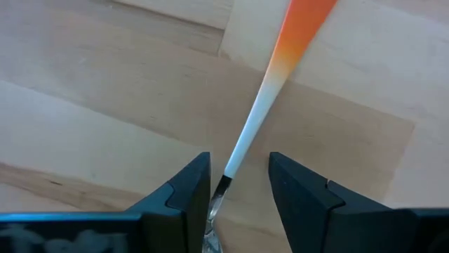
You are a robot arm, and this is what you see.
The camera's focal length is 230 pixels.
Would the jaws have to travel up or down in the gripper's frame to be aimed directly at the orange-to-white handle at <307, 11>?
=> up
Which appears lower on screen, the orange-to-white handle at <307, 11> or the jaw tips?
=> the jaw tips
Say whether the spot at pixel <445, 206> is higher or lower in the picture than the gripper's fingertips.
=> lower
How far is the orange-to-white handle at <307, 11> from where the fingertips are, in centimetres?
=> 7.5
